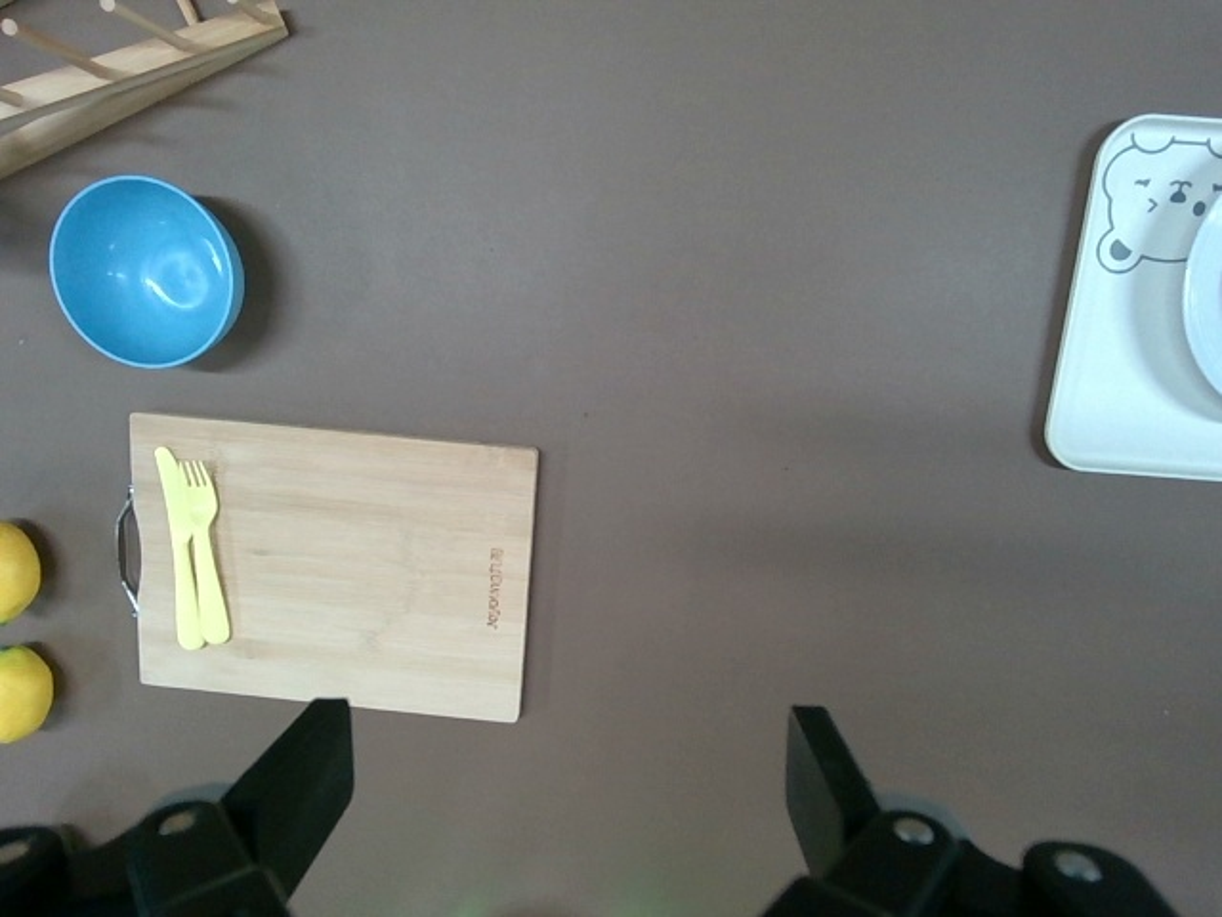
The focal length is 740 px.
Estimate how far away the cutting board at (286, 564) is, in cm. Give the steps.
Real size: about 32.5 cm
Endpoints: (141, 551), (527, 586)
Size in the image = sqrt((527 - 141)^2 + (586 - 551)^2) = 388 px
Depth = focal length * real size / size in the image = 740 * 32.5 / 388 = 62.0 cm
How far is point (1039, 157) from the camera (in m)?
0.56
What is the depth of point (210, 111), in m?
0.56
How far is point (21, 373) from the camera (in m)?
0.60
